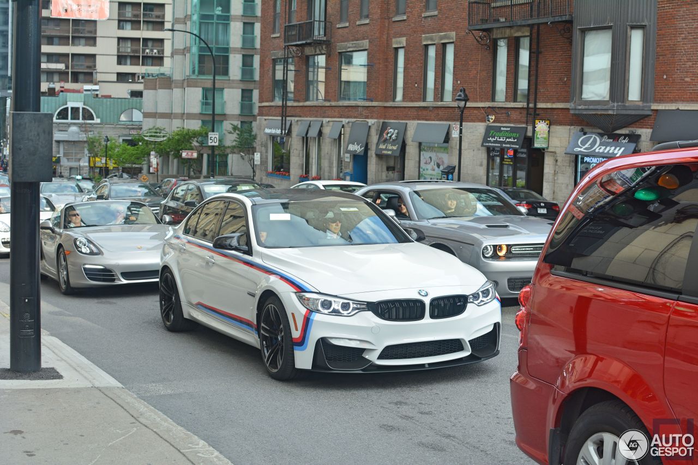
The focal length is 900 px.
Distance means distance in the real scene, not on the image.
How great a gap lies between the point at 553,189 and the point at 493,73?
5759 millimetres

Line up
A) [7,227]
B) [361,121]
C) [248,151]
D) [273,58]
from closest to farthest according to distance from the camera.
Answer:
1. [7,227]
2. [361,121]
3. [273,58]
4. [248,151]

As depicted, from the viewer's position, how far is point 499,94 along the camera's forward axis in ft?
115

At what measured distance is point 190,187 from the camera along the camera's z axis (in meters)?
20.5

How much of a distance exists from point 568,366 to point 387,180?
37763mm

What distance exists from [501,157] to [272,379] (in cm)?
2851

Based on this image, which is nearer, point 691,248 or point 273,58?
point 691,248

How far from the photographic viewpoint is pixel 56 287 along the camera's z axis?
14.8 m

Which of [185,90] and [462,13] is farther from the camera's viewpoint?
[185,90]

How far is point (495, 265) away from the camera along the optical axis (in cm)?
1124

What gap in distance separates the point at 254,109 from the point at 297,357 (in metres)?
72.6

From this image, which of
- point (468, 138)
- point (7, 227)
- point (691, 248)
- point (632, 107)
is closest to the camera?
point (691, 248)

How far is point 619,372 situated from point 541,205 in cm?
2286

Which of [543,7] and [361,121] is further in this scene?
[361,121]

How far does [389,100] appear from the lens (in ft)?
137

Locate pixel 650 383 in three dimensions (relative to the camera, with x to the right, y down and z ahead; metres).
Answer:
(1.19, 0.59, 3.55)

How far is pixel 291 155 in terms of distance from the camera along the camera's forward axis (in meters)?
50.2

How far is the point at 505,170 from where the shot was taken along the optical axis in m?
35.2

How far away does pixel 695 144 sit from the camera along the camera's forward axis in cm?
388

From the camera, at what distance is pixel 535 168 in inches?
1341

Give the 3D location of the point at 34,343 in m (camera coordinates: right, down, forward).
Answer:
(-2.54, 0.90, 7.28)

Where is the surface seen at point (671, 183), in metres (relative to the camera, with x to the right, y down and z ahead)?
(1.37, -0.21, 3.82)

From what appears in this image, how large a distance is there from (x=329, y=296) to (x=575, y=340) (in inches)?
131
